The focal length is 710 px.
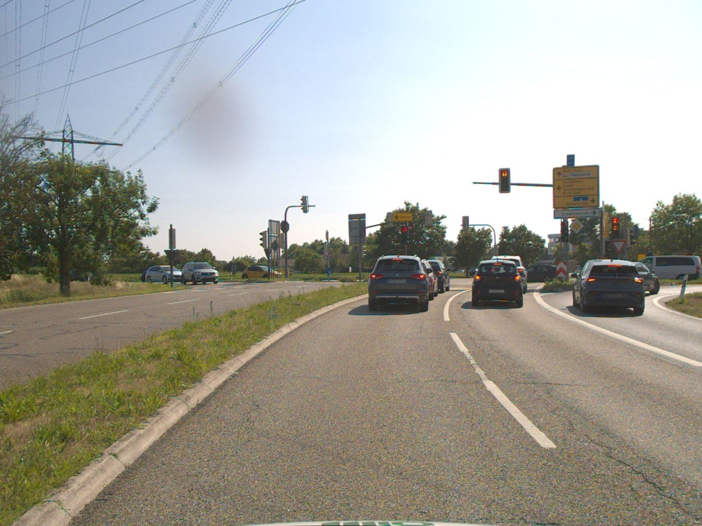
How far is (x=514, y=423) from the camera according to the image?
6.65 metres

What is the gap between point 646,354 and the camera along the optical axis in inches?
457

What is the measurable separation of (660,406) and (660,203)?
259 ft

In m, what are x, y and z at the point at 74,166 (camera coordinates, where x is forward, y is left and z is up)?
(29.48, 11.57, 3.86)

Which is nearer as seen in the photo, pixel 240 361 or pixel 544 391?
pixel 544 391

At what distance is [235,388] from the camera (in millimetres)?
8128

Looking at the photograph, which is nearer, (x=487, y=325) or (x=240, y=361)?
(x=240, y=361)

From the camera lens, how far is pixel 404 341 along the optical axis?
1302 centimetres

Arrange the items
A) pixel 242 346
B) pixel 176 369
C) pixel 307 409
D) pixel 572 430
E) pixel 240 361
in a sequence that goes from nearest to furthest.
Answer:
pixel 572 430, pixel 307 409, pixel 176 369, pixel 240 361, pixel 242 346

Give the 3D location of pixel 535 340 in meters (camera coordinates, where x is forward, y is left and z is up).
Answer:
(13.20, -3.41, -1.38)

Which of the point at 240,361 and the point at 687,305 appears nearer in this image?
the point at 240,361

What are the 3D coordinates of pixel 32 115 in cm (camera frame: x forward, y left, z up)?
(2323, 1052, 466)

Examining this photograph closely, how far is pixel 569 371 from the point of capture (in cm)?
959

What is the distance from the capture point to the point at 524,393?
8.12 m

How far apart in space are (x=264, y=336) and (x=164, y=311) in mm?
7821

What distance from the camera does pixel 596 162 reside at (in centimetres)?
3913

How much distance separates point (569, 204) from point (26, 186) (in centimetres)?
2805

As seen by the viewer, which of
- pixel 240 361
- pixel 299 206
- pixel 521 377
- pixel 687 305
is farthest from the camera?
pixel 299 206

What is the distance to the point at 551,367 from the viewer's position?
1000cm

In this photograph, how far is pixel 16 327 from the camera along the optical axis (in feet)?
48.8

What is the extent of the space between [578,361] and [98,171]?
75.2ft

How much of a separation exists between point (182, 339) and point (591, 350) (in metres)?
6.80

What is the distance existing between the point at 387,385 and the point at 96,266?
2307 cm
